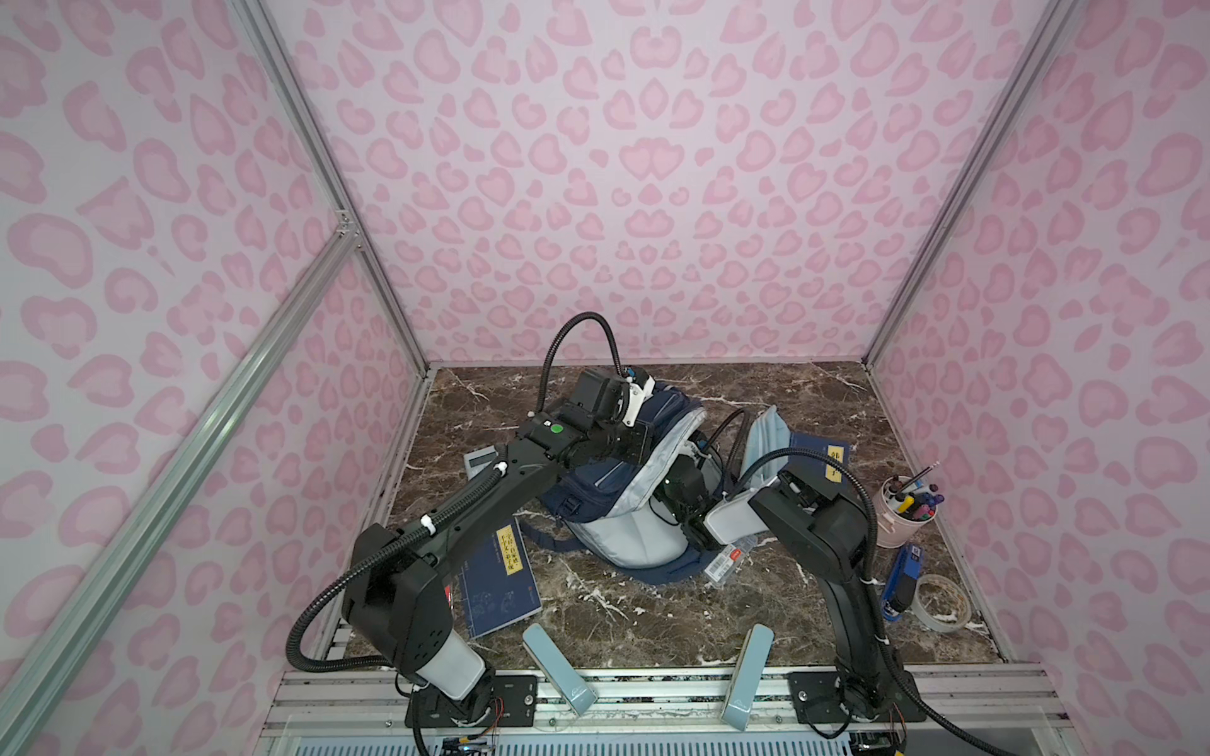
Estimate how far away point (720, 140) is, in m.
0.87
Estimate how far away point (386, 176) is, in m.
0.90
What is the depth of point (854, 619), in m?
0.60
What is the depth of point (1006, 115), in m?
0.80
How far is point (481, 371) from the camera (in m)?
1.23
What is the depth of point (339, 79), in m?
0.78
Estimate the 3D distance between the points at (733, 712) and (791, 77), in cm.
102.4
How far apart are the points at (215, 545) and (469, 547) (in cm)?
44.7
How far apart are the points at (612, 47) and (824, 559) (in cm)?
82.2
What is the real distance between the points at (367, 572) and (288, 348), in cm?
48.6
